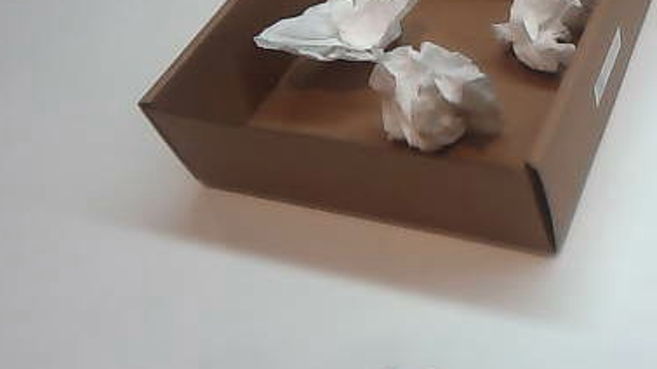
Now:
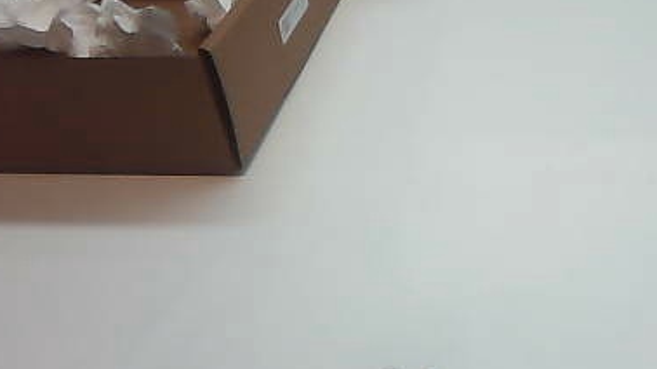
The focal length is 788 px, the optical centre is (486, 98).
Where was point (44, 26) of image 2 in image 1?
[364, 47]
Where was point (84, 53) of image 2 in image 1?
[407, 105]
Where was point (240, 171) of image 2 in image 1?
[555, 253]
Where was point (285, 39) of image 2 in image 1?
[599, 99]
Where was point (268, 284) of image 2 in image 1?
out of view
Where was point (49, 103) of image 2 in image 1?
[382, 179]
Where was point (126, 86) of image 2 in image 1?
[452, 181]
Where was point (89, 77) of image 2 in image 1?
[419, 169]
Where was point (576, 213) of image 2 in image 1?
out of view
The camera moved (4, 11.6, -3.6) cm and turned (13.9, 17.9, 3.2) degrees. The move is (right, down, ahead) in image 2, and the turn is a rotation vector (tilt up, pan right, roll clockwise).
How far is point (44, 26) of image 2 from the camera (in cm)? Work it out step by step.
In image 1: (364, 47)
Lens distortion: small
With the camera's turn undone = (364, 47) rotated by (-13.9, -17.9, -3.2) degrees = (87, 262)
Parallax in y = 262 - 26 = 236 px
Pixels from centre = 262 - 98 = 164 px
Depth = (focal length * move down - pixels from centre * move ahead) / parallax = (788 * 11.6 - 164 * (-3.6)) / 236 = (9140.8 - (-590.4)) / 236 = 9731.2 / 236 = 41.2 cm
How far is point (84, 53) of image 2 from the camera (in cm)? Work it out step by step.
In image 1: (407, 105)
Lens distortion: small
With the camera's turn undone = (407, 105) rotated by (-13.9, -17.9, -3.2) degrees = (139, 324)
Parallax in y = 324 - 53 = 271 px
Pixels from centre = 324 - 98 = 226 px
Depth = (focal length * move down - pixels from centre * move ahead) / parallax = (788 * 11.6 - 226 * (-3.6)) / 271 = (9140.8 - (-813.6)) / 271 = 9954.4 / 271 = 36.7 cm
